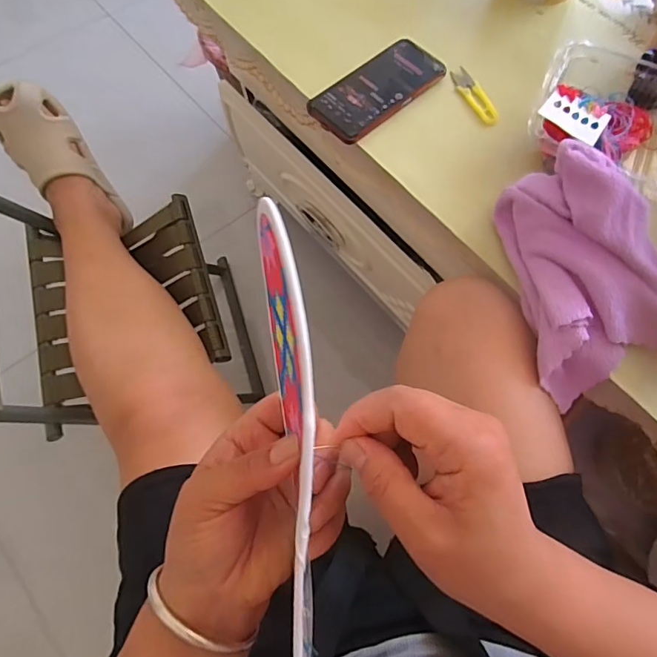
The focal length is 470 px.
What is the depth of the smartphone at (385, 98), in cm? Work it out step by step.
Edges: (323, 128), (427, 52)
True size across the view ≈ 15.1 cm
Size in pixels = √((427 − 323)² + (128 − 52)²) = 129 px
Depth = focal length × true size ÷ size in pixels = 470 × 15.1 ÷ 129 = 55.0 cm
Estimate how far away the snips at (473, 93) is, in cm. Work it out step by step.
Edges: (452, 70), (496, 123)
True size across the view ≈ 8.2 cm
Size in pixels = √((496 − 452)² + (123 − 70)²) = 69 px
Depth = focal length × true size ÷ size in pixels = 470 × 8.2 ÷ 69 = 55.9 cm
